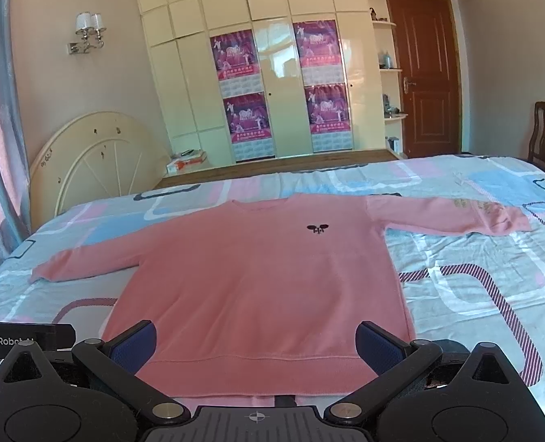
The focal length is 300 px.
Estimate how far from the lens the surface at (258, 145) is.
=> 2.85 m
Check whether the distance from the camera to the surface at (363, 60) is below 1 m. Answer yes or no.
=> no
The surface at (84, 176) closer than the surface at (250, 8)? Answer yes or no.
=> yes
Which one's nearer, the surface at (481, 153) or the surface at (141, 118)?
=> the surface at (141, 118)
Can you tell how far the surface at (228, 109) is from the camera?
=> 2.70 m
